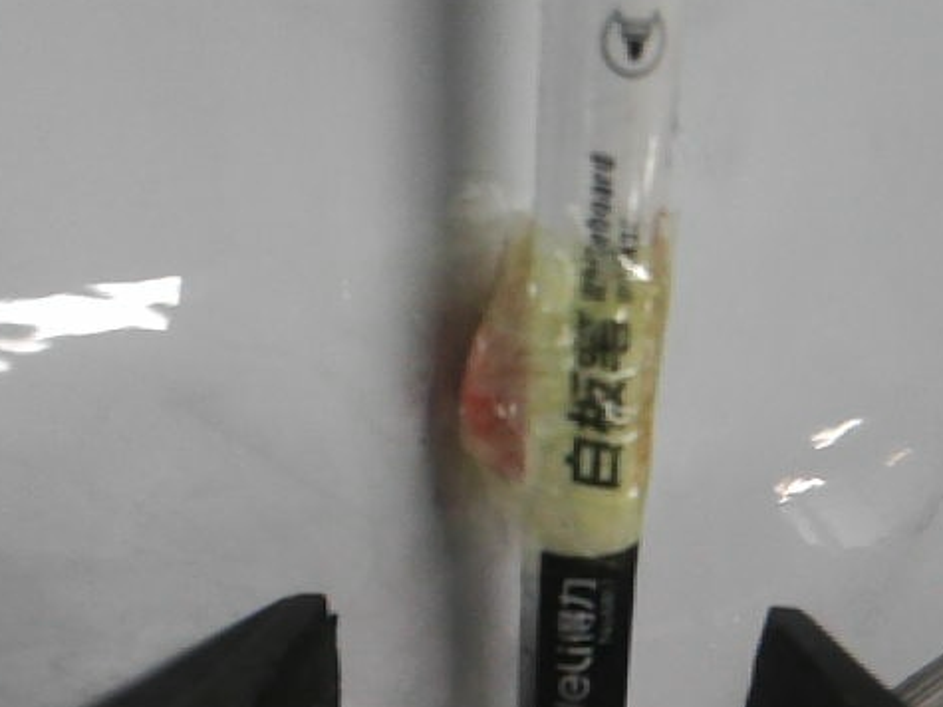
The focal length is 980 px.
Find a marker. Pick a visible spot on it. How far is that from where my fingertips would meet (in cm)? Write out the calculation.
Where the fingertips would meet: pixel (540, 673), depth ~ 11.6 cm
Marker: pixel (596, 286), depth ~ 10.0 cm
Ahead = object depth - fingertip depth = 10.0 - 11.6 = -1.6 cm
Right of the fingertips ~ 0.6 cm
Down from the fingertips ~ -4.4 cm
Total distance = sqrt(ahead**2 + right**2 + down**2) = sqrt((-1.6)**2 + 0.6**2 + (-4.4)**2) = 4.7 cm
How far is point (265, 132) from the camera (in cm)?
9.8
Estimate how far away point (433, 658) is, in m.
0.136
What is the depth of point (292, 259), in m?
0.104
